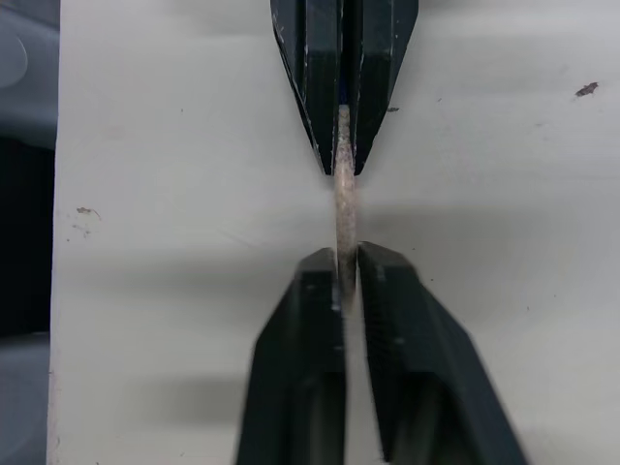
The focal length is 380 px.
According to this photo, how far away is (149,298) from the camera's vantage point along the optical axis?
10.9cm

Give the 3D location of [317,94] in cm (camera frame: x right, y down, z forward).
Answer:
(0.2, -3.2, 8.9)

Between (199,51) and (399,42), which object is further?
(199,51)

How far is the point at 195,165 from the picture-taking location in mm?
115

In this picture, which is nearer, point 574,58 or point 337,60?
point 337,60

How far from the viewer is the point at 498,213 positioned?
0.11m

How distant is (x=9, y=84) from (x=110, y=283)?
0.20m

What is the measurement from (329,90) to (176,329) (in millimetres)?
77

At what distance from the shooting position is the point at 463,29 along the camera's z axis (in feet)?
0.39

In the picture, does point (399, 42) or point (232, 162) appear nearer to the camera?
point (399, 42)

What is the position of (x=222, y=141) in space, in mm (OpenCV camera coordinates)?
(-27, -27, 115)

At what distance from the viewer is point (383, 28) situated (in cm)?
8.5

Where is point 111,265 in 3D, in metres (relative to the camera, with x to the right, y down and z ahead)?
(-0.058, 0.011, 0.111)

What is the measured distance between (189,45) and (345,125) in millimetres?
60

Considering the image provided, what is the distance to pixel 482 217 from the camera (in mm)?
110

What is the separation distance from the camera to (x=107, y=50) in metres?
0.12

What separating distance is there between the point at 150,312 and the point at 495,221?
0.10 metres

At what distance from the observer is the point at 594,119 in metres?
0.12

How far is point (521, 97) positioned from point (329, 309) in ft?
0.32

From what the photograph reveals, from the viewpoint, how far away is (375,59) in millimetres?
86

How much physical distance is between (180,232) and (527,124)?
0.362 ft
